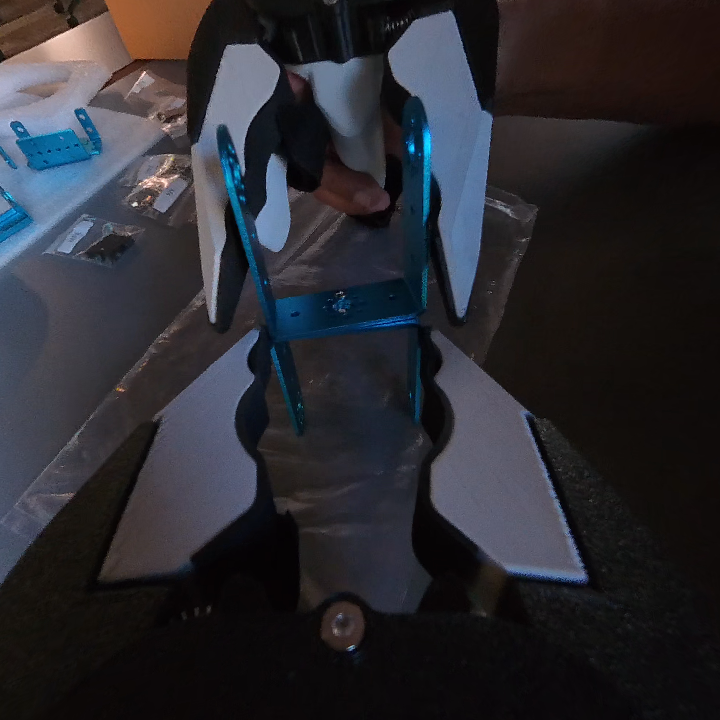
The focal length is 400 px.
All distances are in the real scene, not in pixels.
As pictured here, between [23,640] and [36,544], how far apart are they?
0.016m

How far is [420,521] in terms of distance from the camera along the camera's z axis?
75 mm

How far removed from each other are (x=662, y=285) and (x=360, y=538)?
221mm

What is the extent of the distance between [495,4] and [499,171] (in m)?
0.182

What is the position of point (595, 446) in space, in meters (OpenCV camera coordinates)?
(0.108, 0.040, 0.186)

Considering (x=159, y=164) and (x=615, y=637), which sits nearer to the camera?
(x=615, y=637)

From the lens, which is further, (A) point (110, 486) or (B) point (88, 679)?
(A) point (110, 486)

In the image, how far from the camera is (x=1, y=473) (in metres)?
0.187

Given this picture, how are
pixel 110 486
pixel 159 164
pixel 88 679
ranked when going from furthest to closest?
pixel 159 164
pixel 110 486
pixel 88 679

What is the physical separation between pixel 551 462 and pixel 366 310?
83mm

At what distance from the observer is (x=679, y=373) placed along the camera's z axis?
0.205 m

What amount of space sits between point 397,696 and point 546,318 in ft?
0.711

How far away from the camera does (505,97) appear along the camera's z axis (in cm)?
26.3

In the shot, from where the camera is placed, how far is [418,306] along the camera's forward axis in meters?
0.143

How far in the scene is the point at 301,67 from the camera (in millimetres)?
161

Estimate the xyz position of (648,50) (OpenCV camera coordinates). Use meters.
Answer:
(0.177, -0.190, 0.254)

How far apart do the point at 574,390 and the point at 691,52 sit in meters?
0.233

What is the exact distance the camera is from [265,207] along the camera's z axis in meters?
0.159

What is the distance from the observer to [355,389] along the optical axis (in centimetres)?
20.5

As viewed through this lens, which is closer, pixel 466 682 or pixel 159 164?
pixel 466 682

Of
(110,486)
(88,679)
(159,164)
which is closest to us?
(88,679)

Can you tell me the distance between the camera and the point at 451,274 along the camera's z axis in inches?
4.68

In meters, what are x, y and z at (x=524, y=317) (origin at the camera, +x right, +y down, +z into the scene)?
(0.092, -0.024, 0.228)
